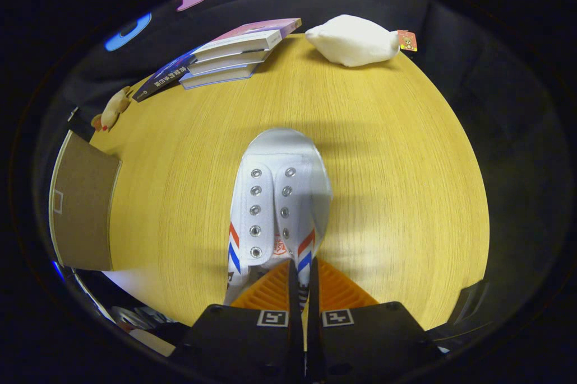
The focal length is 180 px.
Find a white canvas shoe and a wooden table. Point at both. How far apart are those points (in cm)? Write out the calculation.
White canvas shoe: pixel (278, 188), depth ≈ 15.3 cm
Wooden table: pixel (390, 165), depth ≈ 20.1 cm
Gap in the image plane ≈ 12.8 cm
Depth gap = 20.1 − 15.3 = 4.8 cm
Straight-line distance = √(gap in the image plane² + depth gap²) = √(12.8² + 4.8²) = 13.7 cm
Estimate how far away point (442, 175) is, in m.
0.192
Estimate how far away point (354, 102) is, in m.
0.239
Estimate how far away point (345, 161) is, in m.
0.206
